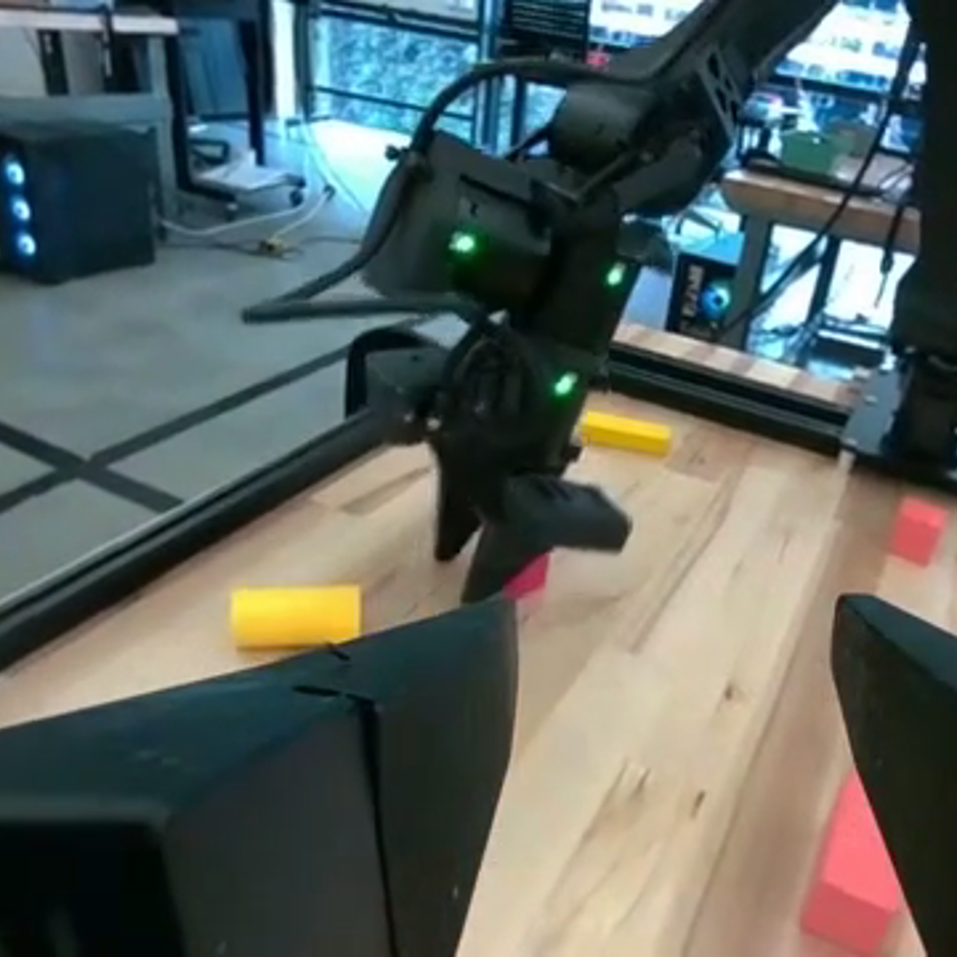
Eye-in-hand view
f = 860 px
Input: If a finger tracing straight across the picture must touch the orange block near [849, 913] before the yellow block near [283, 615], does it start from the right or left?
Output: Right
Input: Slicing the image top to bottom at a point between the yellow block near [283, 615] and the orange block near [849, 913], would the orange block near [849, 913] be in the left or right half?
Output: Right
